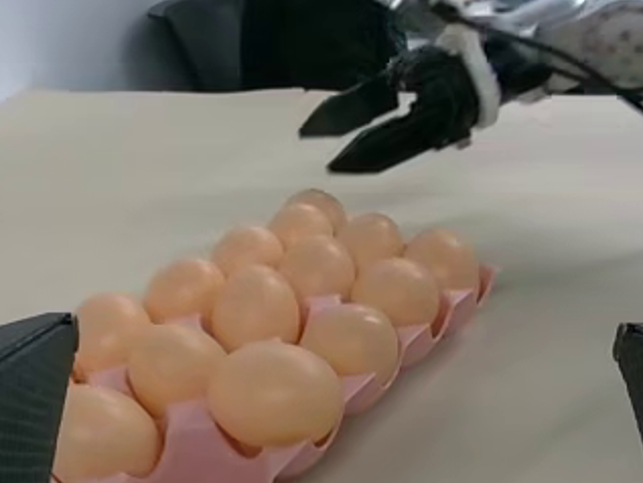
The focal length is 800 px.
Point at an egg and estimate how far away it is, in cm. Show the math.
Pixel: (276, 392)
Edge pixels: (210, 403), (339, 384)
Apparent size = √((339 - 210)² + (403 - 384)²) = 130 px
True size ≈ 4.4 cm
Depth = focal length × true size / apparent size = 800 × 4.4 / 130 = 27.1 cm
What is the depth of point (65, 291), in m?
0.47
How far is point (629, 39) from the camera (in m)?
0.40
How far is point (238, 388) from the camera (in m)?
0.27
